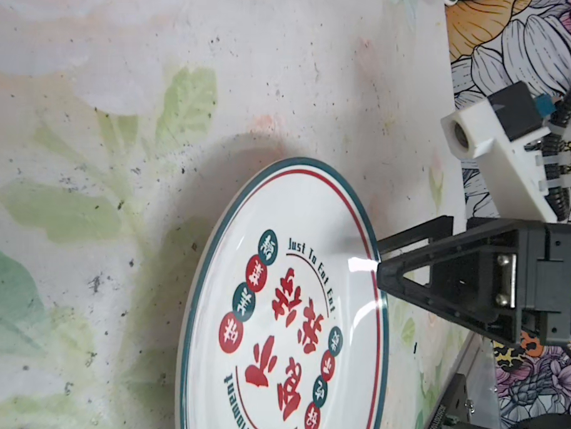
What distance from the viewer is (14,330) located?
0.129 m

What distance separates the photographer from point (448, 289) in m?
0.283

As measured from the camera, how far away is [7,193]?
12.9cm

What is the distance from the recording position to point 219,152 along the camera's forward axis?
214 millimetres

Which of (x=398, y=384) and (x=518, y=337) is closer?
(x=518, y=337)

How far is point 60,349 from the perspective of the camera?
0.141 m

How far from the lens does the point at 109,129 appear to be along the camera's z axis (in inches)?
6.37

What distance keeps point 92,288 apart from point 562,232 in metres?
0.247

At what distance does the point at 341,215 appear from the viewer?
282 mm

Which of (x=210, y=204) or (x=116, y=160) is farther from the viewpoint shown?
(x=210, y=204)

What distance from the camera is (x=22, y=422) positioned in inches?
5.08

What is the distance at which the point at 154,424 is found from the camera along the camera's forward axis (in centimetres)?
17.1

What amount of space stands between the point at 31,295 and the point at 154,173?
6.8 cm

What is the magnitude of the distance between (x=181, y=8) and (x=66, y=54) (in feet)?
0.223

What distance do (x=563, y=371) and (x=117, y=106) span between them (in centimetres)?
77.7

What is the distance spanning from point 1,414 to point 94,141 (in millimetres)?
93

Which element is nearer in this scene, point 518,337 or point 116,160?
point 116,160

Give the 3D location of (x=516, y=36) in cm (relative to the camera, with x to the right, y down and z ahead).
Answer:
(32.4, -23.7, 63.9)

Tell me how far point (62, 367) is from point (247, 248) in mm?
102

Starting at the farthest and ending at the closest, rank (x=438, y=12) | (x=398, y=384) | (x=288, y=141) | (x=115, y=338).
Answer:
(x=438, y=12), (x=398, y=384), (x=288, y=141), (x=115, y=338)

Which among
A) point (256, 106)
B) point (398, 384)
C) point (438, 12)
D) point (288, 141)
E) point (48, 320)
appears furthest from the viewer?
point (438, 12)

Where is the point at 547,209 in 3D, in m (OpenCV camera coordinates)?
(0.159, -0.003, 0.278)

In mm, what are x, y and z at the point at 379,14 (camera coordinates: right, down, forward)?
(84, -173, 401)
